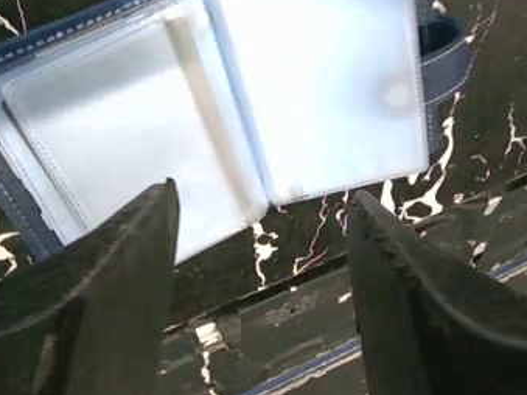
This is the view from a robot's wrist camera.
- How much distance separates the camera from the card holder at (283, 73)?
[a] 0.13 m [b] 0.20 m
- b
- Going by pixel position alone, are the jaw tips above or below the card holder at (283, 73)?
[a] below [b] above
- a
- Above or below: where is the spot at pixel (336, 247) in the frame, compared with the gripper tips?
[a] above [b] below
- b
